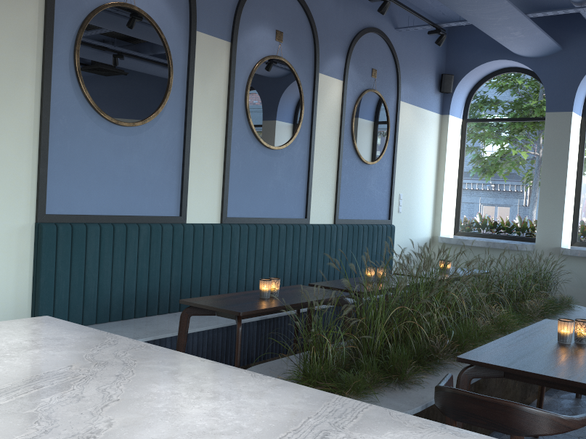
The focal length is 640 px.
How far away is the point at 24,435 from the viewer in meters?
0.80

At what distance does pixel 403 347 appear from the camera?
3359mm

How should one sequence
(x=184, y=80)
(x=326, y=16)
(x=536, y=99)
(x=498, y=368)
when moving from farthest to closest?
1. (x=536, y=99)
2. (x=326, y=16)
3. (x=184, y=80)
4. (x=498, y=368)

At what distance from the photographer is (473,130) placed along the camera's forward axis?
9.21 m

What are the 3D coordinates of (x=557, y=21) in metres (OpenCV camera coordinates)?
(3.31, -2.48, 8.06)

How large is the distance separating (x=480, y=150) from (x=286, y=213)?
409 cm

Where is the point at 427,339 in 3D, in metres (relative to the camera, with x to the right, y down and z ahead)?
(0.81, 0.72, 3.88)

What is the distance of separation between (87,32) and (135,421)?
394 centimetres

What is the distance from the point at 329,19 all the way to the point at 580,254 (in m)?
4.03

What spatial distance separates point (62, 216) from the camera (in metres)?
4.24

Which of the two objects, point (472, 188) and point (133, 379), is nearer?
point (133, 379)

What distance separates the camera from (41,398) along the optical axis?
0.94 metres

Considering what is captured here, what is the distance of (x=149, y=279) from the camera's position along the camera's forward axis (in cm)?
481

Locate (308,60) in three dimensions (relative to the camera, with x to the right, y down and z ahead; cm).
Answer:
(16, -157, 636)

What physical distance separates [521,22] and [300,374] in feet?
17.2

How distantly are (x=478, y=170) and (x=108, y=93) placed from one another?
6.11 meters

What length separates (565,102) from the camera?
7997 millimetres

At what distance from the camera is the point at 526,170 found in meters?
8.76

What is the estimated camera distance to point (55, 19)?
13.6 feet

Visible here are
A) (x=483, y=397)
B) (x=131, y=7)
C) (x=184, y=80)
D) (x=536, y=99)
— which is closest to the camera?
(x=483, y=397)

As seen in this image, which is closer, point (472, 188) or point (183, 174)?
point (183, 174)

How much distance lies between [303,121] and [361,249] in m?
1.73

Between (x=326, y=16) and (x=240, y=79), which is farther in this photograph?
(x=326, y=16)
